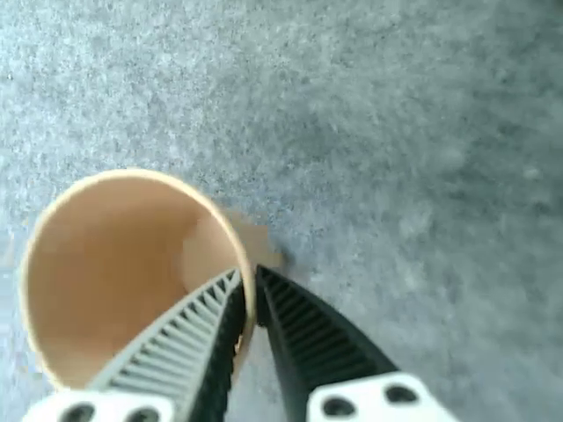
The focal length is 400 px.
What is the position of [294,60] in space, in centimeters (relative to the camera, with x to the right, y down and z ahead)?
(1.0, -7.8, 21.0)

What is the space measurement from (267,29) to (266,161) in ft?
0.226

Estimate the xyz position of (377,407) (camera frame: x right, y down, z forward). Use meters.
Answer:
(0.018, 0.035, 0.071)

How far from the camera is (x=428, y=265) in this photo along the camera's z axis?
19.8cm

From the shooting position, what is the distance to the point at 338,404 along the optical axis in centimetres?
7.4

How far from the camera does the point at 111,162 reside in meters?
0.241

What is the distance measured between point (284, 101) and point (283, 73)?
1.5 centimetres

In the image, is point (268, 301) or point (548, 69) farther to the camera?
point (548, 69)

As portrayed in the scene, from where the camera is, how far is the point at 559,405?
0.187 m

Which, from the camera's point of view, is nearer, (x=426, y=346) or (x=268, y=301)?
(x=268, y=301)

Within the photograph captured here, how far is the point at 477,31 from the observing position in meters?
0.187

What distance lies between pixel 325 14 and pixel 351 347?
17.2cm

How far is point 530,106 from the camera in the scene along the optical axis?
184mm

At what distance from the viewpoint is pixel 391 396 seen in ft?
0.249

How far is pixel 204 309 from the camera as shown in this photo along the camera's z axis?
0.105m
